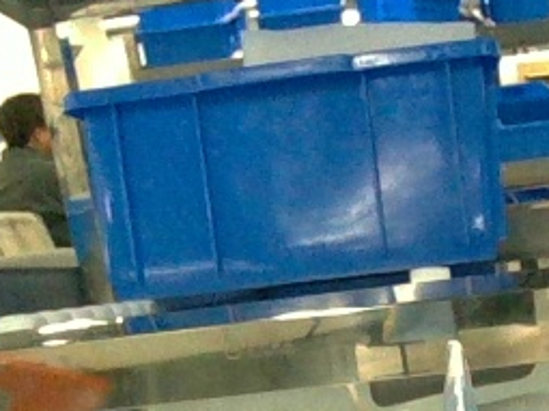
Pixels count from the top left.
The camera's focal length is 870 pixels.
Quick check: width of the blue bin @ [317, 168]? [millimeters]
Roughly 169 mm.
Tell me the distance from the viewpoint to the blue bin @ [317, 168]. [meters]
About 0.69 m.
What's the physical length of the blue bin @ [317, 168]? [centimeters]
I'd say 32 cm.
